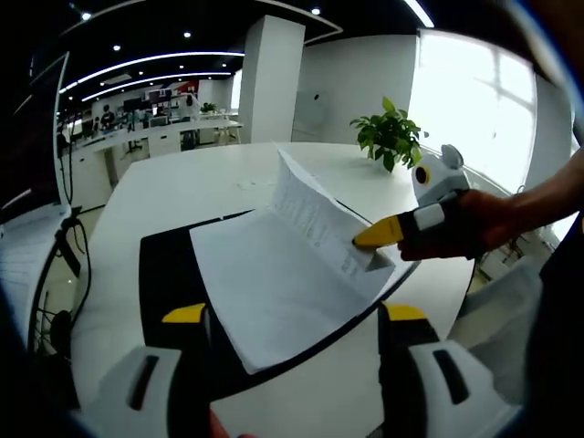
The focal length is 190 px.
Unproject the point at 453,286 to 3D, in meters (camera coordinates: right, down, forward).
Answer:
(0.324, 0.137, 0.274)

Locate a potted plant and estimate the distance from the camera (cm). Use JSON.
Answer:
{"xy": [391, 138], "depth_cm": 76.4}

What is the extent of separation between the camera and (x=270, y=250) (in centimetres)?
32.0

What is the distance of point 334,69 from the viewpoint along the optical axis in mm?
2483

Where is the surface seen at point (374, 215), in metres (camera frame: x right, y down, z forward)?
(0.212, -0.009, 0.476)

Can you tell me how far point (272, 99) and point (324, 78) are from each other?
3.649ft

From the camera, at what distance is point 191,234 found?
332 millimetres

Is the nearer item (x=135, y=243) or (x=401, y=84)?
(x=135, y=243)

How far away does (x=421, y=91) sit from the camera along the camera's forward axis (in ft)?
5.40

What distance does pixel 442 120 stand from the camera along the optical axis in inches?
62.50

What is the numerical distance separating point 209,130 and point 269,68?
265.3 centimetres

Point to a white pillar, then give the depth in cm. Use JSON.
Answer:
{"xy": [270, 83], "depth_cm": 229.2}

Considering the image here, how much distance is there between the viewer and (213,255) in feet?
0.97

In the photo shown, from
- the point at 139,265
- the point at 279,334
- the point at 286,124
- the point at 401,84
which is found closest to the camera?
the point at 279,334

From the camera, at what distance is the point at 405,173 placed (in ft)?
3.15

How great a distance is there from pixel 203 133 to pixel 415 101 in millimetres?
4485

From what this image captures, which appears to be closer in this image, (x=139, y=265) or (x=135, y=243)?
(x=139, y=265)

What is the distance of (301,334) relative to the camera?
0.657ft

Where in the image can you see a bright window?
(475, 100)

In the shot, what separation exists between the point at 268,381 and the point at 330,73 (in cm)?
366.1
